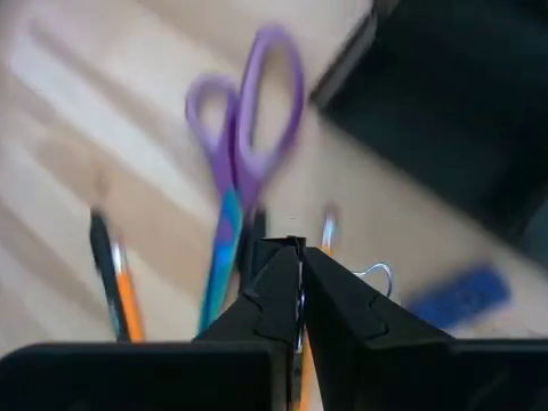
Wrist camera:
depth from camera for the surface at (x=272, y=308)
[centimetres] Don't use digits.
Seven centimetres.
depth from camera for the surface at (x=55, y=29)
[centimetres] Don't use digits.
Twenty-eight centimetres.
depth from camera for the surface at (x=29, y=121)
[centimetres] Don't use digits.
Twenty-eight centimetres.
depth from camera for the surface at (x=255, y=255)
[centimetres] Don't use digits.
Twenty-one centimetres.
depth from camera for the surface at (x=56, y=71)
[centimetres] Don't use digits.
Twenty-eight centimetres.
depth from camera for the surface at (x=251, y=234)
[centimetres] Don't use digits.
Twenty-two centimetres.
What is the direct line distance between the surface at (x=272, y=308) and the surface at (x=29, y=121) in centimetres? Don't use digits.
Thirty centimetres.
